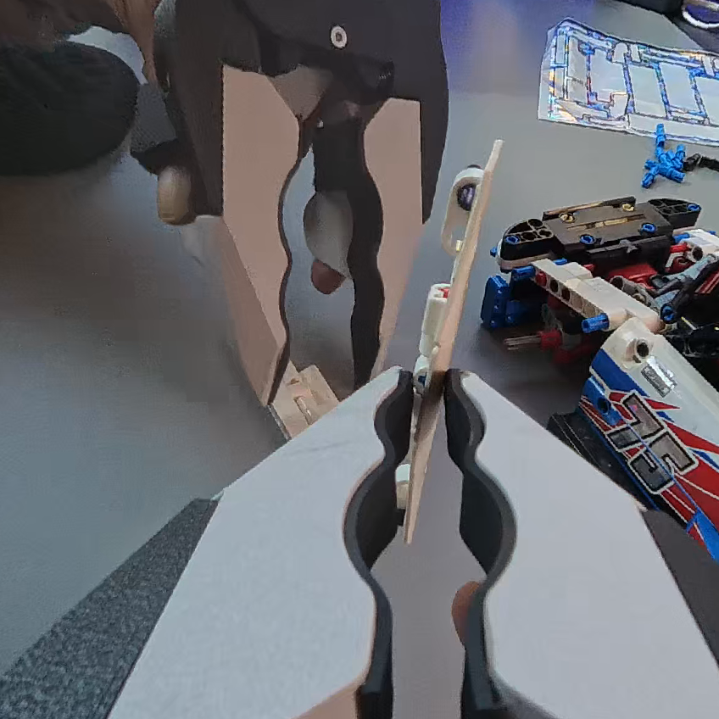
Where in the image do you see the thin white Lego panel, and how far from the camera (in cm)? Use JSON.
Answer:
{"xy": [454, 294], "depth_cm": 14.3}

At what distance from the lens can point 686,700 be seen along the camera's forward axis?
62mm

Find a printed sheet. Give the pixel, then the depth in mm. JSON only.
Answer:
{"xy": [679, 89], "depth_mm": 492}

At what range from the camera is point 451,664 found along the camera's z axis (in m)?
0.185

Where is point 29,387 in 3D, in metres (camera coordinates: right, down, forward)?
(-0.117, 0.013, 0.265)

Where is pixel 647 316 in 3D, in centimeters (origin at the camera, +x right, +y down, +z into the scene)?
(10.2, -1.4, 23.1)

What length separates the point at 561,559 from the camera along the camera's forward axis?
8.1 centimetres

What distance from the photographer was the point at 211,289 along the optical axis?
0.309m

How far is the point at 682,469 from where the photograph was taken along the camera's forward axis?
200 mm

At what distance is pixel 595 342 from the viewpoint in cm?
27.2

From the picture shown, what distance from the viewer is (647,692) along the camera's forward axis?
63 mm

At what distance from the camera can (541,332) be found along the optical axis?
11.55 inches
